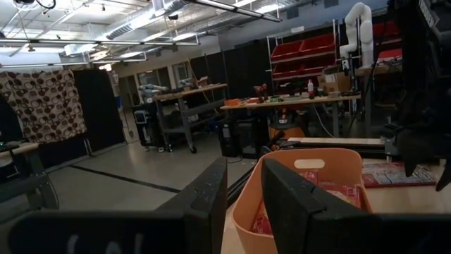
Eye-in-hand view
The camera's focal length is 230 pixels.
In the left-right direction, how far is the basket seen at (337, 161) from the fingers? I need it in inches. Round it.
right by 8 inches

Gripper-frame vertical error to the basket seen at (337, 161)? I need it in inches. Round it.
down by 6 inches

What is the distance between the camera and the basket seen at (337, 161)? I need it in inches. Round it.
17 inches

